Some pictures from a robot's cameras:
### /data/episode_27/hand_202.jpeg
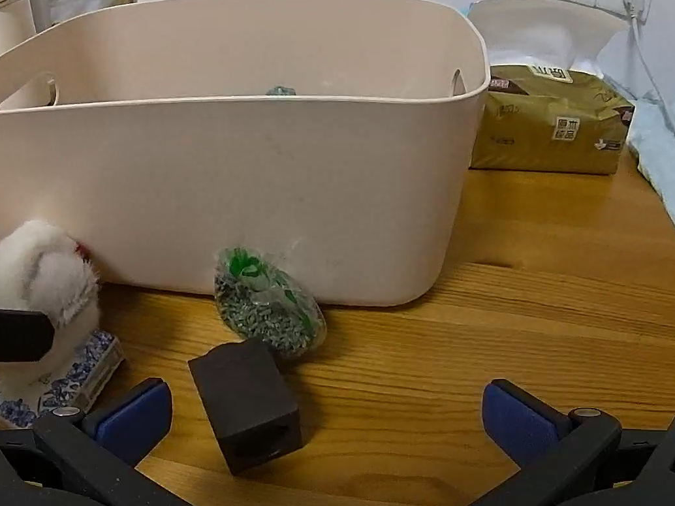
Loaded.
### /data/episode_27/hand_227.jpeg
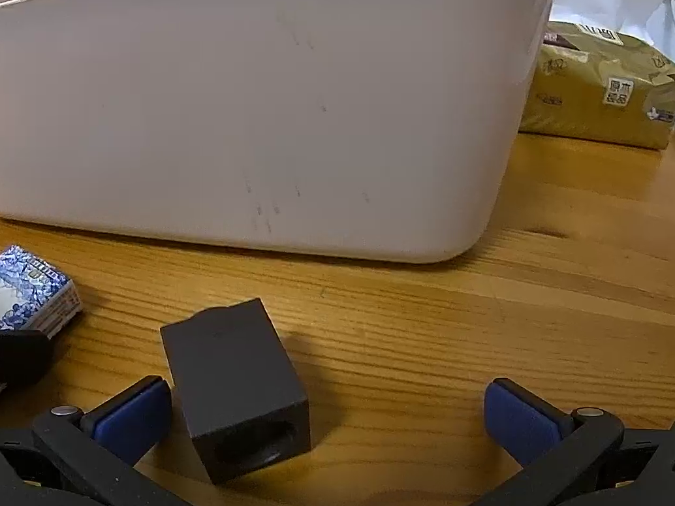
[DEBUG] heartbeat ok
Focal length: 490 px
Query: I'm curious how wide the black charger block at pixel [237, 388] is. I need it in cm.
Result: approximately 3.2 cm
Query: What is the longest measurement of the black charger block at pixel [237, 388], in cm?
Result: approximately 5.1 cm
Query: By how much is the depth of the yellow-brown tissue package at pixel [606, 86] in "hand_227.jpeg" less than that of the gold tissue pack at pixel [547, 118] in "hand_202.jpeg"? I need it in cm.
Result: 5.3 cm
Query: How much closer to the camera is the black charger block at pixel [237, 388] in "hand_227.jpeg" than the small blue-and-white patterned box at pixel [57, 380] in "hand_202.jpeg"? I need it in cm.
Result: 6.2 cm
